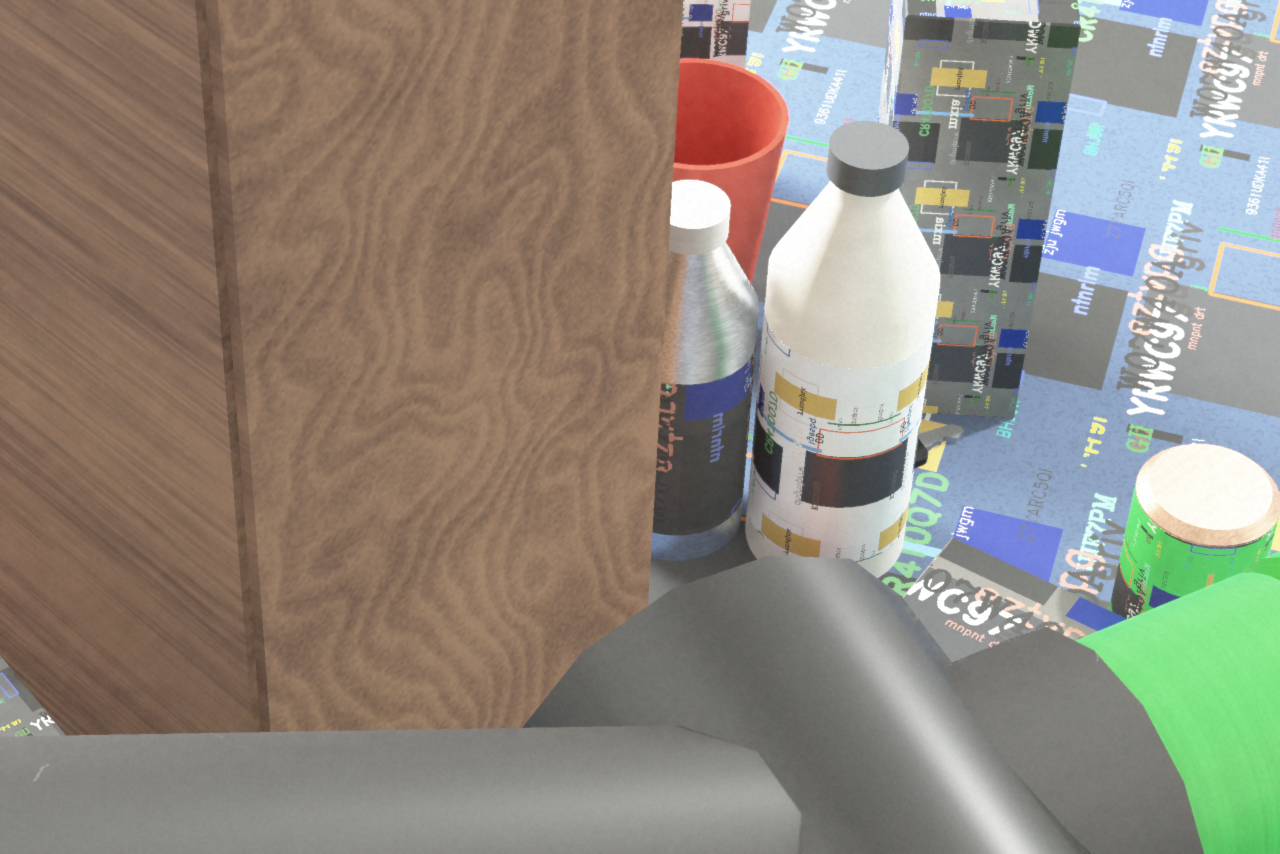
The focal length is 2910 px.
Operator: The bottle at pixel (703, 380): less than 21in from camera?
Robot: No.
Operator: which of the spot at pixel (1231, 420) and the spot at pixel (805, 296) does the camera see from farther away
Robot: The spot at pixel (1231, 420).
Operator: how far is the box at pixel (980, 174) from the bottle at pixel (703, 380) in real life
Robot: 5.9in.
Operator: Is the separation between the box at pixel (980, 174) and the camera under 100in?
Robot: Yes.
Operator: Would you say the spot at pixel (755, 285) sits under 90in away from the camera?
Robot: Yes.
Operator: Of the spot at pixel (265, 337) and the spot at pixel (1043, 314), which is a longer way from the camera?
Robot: The spot at pixel (1043, 314).
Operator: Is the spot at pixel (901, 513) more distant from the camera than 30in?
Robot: Yes.
